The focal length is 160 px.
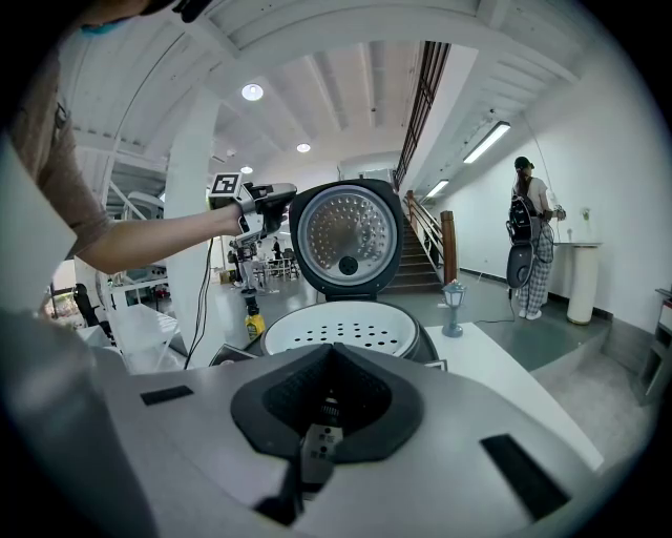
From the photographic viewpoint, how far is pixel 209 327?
94.9cm

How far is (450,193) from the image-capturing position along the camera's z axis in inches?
143.85

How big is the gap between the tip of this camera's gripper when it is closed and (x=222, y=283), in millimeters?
7263

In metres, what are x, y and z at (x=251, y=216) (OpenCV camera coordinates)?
(-0.171, -0.101, 0.290)

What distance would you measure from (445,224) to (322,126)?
6.674m

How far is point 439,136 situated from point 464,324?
2563 millimetres

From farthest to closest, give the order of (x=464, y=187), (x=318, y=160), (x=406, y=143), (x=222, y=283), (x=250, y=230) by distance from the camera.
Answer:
(x=318, y=160), (x=222, y=283), (x=406, y=143), (x=464, y=187), (x=250, y=230)

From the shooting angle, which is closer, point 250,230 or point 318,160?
point 250,230

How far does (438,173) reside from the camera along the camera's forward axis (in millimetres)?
3201

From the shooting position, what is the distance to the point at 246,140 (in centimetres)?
506.7

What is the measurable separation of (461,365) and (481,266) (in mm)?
3805

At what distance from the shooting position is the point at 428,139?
1936mm

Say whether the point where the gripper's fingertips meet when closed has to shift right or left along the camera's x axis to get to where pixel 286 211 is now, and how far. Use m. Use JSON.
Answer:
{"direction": "left", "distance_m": 0.120}

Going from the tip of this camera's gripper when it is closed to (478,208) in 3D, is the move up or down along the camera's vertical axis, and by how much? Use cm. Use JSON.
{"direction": "up", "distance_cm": 131.4}

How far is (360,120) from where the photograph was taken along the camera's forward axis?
204.43 inches

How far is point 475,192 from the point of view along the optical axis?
8.560ft

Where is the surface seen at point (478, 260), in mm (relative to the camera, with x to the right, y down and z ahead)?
(3232, -158, 2892)

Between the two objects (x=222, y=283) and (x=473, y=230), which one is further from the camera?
(x=222, y=283)

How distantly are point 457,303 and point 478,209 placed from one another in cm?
371.4

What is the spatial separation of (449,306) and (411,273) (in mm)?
2459

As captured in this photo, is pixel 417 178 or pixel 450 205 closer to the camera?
pixel 417 178

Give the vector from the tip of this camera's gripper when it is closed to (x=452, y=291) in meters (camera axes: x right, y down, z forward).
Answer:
(0.378, 0.026, 0.332)

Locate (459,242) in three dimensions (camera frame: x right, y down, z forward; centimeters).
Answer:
(335.9, -67.7, 366.1)

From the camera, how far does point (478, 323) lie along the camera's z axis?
127.7 cm

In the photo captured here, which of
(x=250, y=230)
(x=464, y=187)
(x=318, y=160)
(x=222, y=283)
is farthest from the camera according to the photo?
(x=318, y=160)

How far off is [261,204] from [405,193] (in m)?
4.956

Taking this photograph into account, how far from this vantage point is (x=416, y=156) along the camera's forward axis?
2680 millimetres
